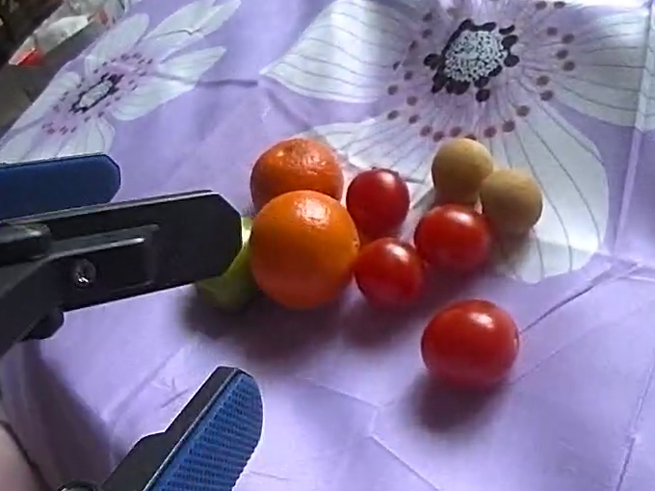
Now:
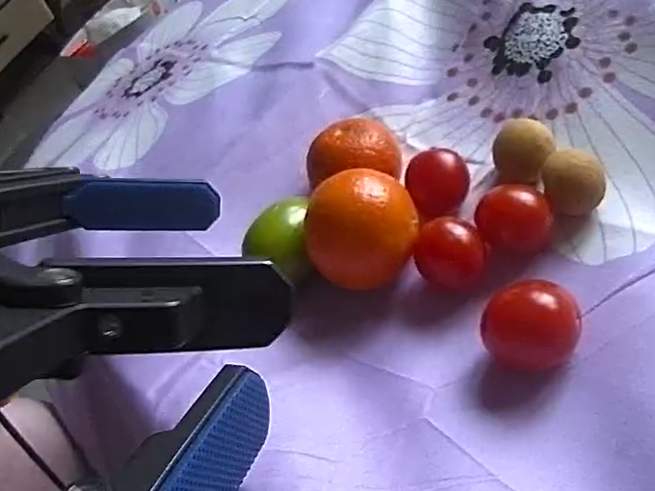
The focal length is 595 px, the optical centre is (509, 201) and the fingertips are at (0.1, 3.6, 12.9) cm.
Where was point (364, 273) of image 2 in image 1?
[307, 293]
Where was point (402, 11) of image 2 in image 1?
[344, 27]
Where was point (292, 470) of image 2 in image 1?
[244, 489]
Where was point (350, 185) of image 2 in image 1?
[292, 207]
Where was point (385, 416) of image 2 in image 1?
[331, 435]
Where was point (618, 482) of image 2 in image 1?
out of view
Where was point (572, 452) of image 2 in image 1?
[512, 466]
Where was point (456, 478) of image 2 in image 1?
out of view
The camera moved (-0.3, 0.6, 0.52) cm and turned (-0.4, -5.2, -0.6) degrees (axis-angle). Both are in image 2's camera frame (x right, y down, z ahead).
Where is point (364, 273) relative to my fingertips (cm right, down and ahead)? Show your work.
Match in image 1: (307, 293)
Lens distortion: too large to triangulate
Depth: about 20.6 cm
Right of the camera = (x - centre x) * depth / focal length = (364 - 509) * 20.6 / 595 = -5.0 cm
Down from the camera = (y - centre y) * depth / focal length = (273 - 201) * 20.6 / 595 = 2.5 cm
Offset = (right, down, depth) - fingertips = (-5.0, 2.5, 20.6) - (0.1, 3.6, 12.9) = (-5.1, -1.1, 7.7) cm
Between the fingers? no
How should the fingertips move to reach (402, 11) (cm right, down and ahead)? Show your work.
Match in image 1: (344, 27)
Lens distortion: significant, but it mostly cancels in the depth
Corrected for the turn = (344, 27) rotated by (0.4, 5.2, 0.6) degrees = (402, 25)
Disparity in y = 25 - 11 = 14 px
Pixels from centre = 25 - 201 = -176 px
Depth = (focal length * move down - pixels from centre * move ahead) / disparity = (595 * 0.6 - (-176) * 0.52) / 14 = (357 - (-91.52)) / 14 = 448.52 / 14 = 32.0 cm
Right of the camera: about -6.0 cm
Down from the camera: about -10.8 cm
Offset = (right, down, depth) - fingertips = (-6.0, -10.8, 32.0) - (0.1, 3.6, 12.9) = (-6.1, -14.4, 19.1) cm
Between the fingers? no
